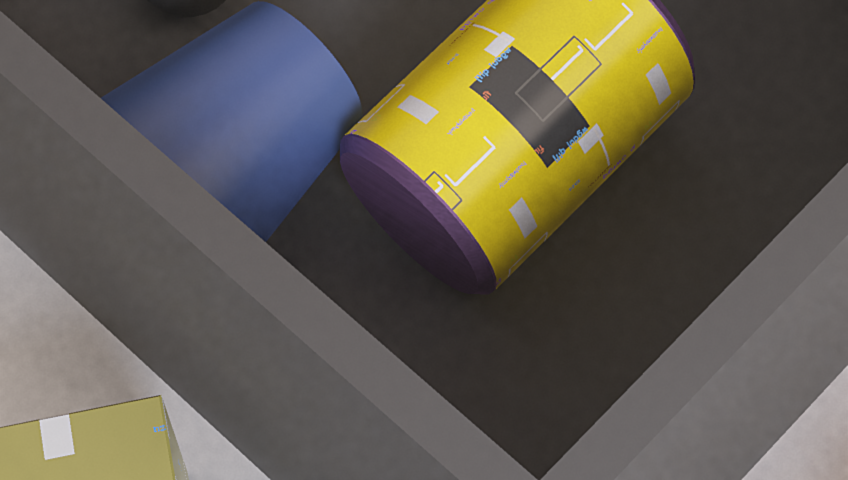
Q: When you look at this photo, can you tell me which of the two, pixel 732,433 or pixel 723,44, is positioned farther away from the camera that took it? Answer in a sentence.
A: Pixel 723,44 sits farther back.
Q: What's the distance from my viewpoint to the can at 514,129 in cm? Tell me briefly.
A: Estimated at 69.7 cm.
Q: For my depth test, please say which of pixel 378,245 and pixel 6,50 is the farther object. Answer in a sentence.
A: Pixel 378,245 is farther.
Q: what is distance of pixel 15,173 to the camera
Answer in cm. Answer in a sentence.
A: It's about 68.0 cm away.
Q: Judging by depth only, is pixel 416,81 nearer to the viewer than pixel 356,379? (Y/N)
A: N
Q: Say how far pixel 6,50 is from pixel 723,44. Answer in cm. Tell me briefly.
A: About 30.2 cm, straight-line.
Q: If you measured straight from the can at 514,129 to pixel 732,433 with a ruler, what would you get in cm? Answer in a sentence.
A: I get 12.7 cm.
